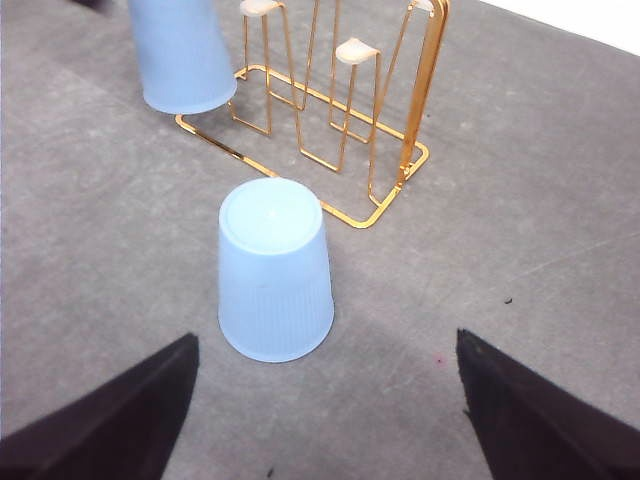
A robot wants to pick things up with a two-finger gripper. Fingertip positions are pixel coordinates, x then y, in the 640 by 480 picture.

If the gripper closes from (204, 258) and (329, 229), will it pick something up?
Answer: Yes

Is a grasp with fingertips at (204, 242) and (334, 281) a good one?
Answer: Yes

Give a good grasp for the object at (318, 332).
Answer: [[200, 262], [342, 255]]

